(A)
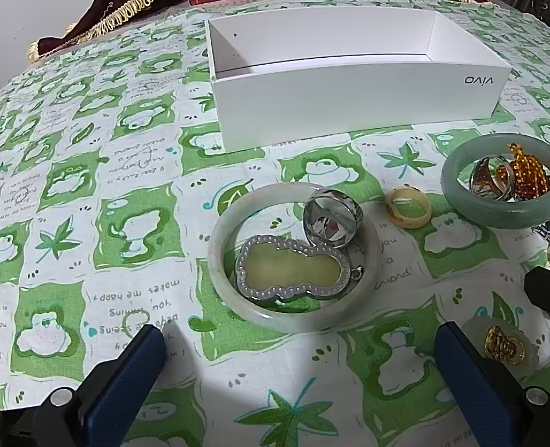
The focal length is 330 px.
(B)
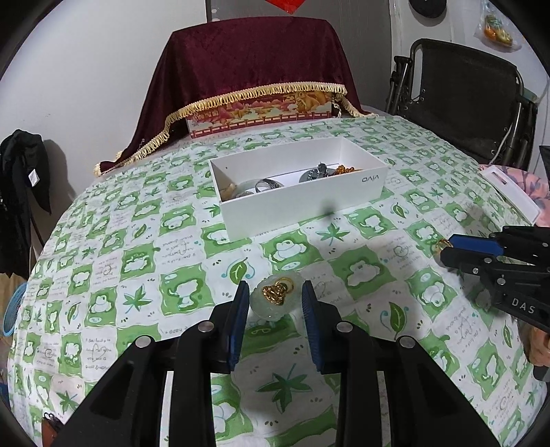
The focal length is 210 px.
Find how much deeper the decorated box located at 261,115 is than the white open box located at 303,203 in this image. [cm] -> 29.8 centimetres
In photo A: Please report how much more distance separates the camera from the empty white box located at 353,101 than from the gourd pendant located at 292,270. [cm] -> 3.9 centimetres
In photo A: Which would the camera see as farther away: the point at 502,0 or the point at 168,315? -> the point at 502,0
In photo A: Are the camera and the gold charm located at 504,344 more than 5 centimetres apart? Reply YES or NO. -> YES
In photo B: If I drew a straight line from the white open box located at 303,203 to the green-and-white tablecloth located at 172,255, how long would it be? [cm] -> 13.3 centimetres
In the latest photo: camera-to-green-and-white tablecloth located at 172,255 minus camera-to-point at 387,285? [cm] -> 3.5 centimetres
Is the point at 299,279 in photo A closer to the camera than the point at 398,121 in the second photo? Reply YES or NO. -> YES
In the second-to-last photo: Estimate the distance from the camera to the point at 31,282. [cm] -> 12.9 centimetres
